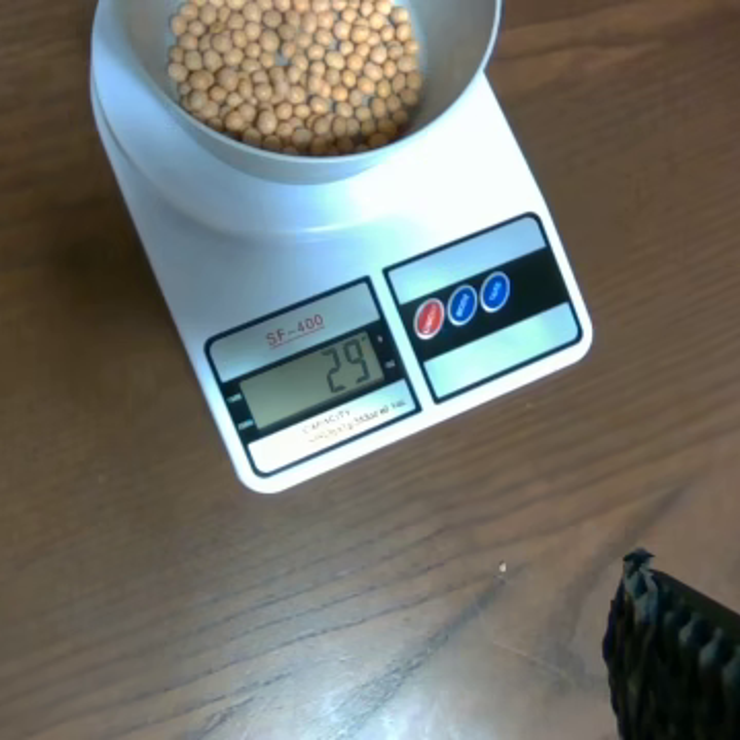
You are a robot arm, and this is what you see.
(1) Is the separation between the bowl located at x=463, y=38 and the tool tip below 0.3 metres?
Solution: yes
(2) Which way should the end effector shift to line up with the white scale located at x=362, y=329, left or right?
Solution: right
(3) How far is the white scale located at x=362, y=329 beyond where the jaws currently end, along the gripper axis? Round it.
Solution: around 16 centimetres
